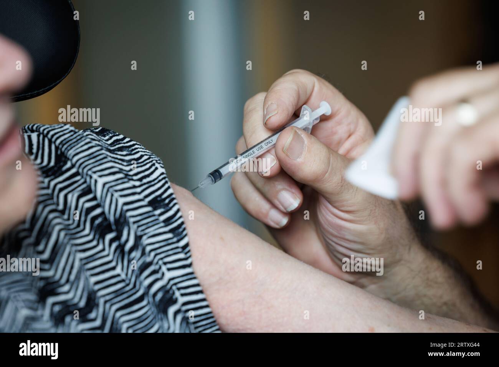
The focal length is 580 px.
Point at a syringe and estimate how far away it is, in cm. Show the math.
Position in the image: (266, 144)
Endpoints: (192, 190), (329, 104)
Apparent span = sqrt((329 - 192)^2 + (190 - 104)^2) = 162 px
Real span ≈ 9.5 cm
Distance from the camera = focal length * real span / apparent span = 580 * 9.5 / 162 = 34.0 cm
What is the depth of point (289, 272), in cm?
29.0
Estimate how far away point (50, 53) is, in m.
0.277
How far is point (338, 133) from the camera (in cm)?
39.7
